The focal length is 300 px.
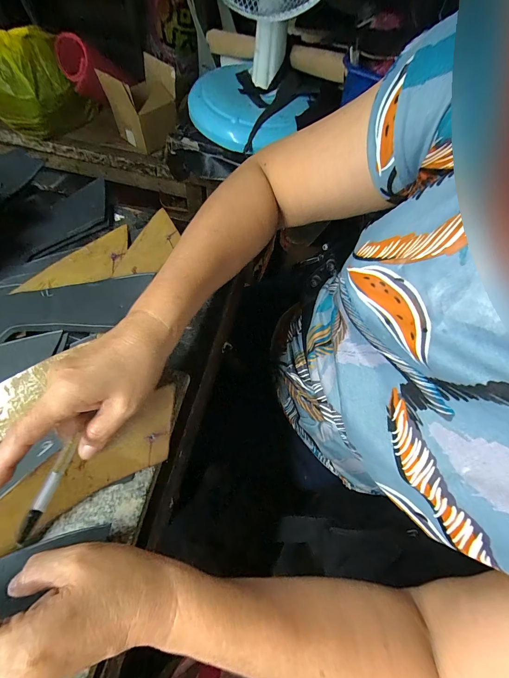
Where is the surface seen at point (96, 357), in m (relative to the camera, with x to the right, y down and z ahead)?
(-0.115, 0.013, 0.217)

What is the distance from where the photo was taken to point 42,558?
0.194m

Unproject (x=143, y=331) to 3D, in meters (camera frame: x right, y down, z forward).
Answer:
(-0.085, -0.006, 0.231)

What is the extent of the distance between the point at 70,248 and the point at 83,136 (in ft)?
2.534

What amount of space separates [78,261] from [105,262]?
0.033m

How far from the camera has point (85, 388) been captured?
0.204 m

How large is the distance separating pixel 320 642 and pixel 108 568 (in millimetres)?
152

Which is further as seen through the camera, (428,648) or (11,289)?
(11,289)

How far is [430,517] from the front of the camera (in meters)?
0.227

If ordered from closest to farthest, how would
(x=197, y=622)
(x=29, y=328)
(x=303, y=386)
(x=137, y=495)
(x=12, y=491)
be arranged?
(x=197, y=622) → (x=12, y=491) → (x=137, y=495) → (x=29, y=328) → (x=303, y=386)

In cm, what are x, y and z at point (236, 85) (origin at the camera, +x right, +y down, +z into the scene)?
(-4.0, -55.2, 64.9)

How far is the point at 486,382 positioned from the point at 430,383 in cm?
5.5

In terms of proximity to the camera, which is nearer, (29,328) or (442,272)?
(442,272)

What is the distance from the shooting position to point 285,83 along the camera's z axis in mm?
649

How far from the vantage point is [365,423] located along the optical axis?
0.272 meters

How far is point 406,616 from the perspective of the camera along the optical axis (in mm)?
225

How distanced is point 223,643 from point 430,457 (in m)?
0.189

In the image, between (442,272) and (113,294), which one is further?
(113,294)

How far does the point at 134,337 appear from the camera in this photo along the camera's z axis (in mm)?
227

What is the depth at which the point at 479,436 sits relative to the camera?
0.200m

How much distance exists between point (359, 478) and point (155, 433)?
0.895ft

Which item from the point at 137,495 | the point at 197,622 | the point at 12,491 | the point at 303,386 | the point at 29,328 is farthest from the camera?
the point at 303,386

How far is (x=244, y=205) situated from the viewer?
0.290m
